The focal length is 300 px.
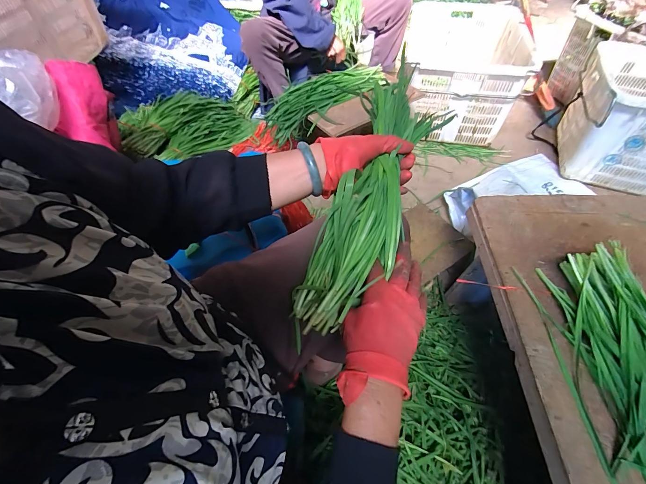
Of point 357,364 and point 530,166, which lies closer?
point 357,364

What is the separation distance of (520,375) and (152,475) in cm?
51.3

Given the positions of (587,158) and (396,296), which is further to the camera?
(587,158)

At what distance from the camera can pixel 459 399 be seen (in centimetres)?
60.6

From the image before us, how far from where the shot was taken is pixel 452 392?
24.19 inches

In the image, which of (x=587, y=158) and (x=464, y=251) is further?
(x=587, y=158)

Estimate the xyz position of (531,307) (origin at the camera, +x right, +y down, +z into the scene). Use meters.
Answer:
(0.353, 0.111, 0.498)

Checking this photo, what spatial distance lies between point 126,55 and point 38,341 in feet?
5.531

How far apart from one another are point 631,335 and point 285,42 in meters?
1.336

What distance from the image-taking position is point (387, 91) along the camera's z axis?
473 mm

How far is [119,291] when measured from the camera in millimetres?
199

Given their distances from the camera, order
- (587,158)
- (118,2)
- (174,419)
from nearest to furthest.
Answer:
(174,419) → (587,158) → (118,2)

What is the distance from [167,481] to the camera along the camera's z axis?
0.521ft

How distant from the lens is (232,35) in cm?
148.7

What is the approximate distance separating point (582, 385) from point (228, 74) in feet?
5.265

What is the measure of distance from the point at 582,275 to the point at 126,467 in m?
0.625

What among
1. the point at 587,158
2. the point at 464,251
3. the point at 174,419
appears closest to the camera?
the point at 174,419

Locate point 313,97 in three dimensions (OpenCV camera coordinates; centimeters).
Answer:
(-3.0, -49.2, 102.7)

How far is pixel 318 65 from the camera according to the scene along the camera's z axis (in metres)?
1.372

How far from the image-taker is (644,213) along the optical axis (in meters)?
0.602

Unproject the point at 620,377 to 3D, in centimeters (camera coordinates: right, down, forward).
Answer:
(41.5, 18.9, 40.8)

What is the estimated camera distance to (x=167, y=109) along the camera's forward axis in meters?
1.151

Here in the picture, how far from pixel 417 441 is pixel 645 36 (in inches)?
62.97
